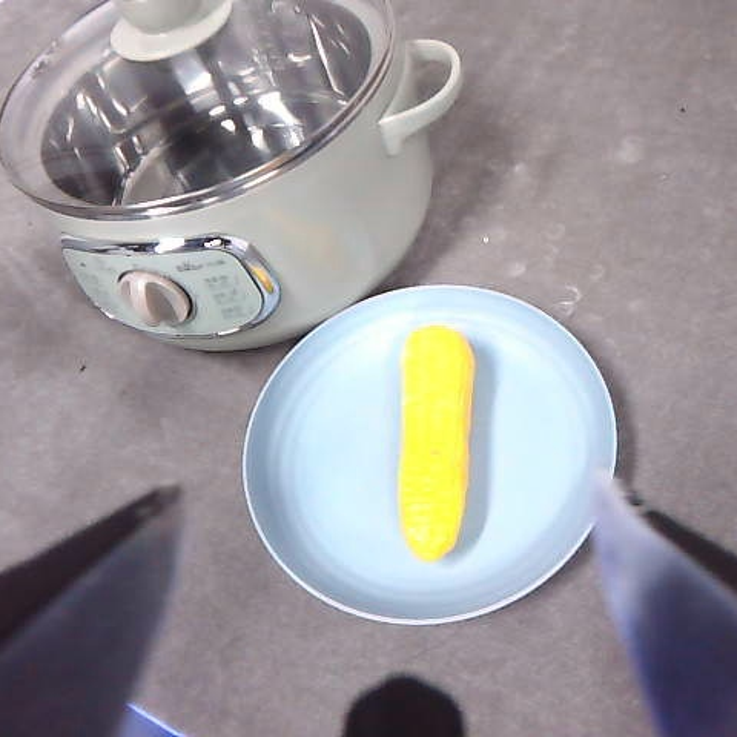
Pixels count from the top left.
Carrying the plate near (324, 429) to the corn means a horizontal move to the right in the frame.
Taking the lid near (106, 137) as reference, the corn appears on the right side in the photo.
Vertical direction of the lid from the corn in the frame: up
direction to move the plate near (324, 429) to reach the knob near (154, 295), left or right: left
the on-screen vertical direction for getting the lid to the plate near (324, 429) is down
